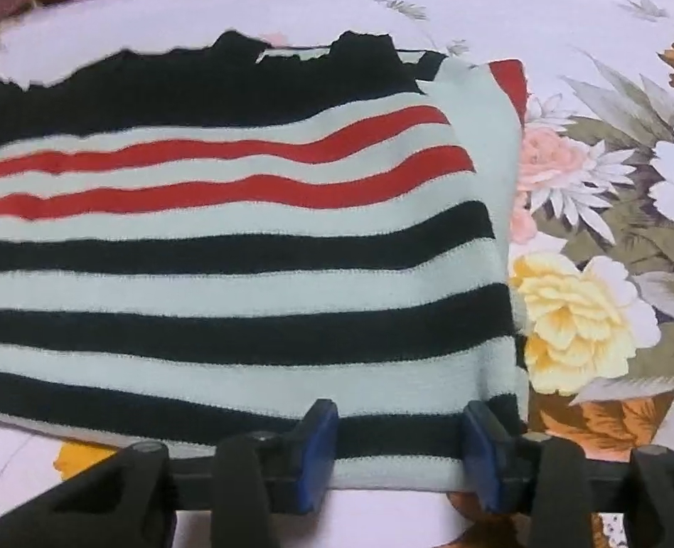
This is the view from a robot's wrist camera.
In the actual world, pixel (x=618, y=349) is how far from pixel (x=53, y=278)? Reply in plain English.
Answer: Pixel (x=53, y=278) lies at a distance from pixel (x=618, y=349) of about 22.7 cm.
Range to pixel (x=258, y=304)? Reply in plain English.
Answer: Seen from the camera, pixel (x=258, y=304) lies at a depth of 18.7 cm.
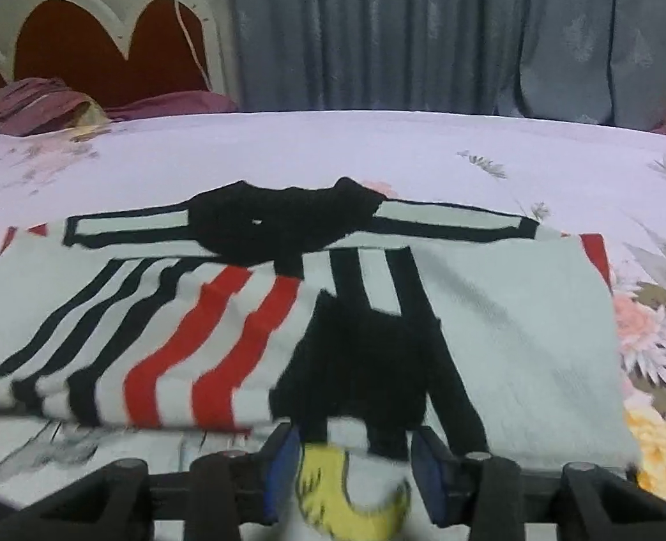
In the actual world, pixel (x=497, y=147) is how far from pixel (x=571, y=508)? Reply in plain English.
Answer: Pixel (x=571, y=508) lies at a distance from pixel (x=497, y=147) of about 45.2 cm.
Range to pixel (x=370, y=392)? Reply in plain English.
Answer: Seen from the camera, pixel (x=370, y=392) lies at a depth of 22.9 cm.
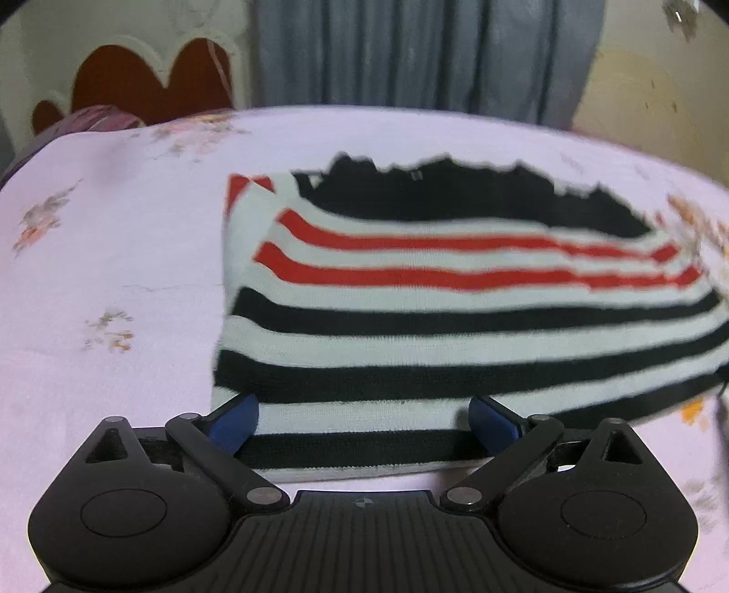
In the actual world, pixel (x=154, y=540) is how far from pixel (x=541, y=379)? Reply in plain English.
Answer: Pixel (x=541, y=379) lies at a distance from pixel (x=154, y=540) of about 17.2 cm.
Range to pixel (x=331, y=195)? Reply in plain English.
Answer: Seen from the camera, pixel (x=331, y=195) lies at a depth of 25.2 cm.
